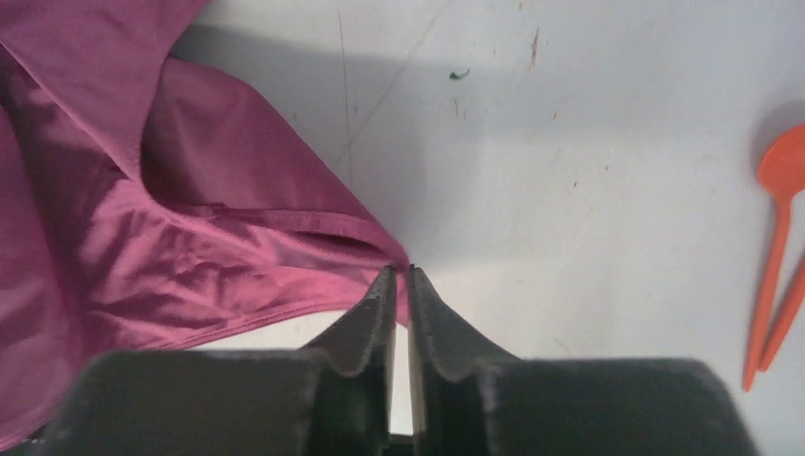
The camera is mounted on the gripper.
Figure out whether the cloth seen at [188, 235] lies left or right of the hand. The answer is left.
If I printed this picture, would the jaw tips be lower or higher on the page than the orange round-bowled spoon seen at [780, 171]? In the picture, the jaw tips appear lower than the orange round-bowled spoon seen at [780, 171].
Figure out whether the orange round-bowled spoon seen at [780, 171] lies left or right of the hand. The answer is right.
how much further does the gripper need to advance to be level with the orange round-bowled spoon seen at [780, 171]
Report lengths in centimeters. Close to 9.6 centimeters.
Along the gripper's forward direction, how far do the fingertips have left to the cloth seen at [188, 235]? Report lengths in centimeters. Close to 8.8 centimeters.
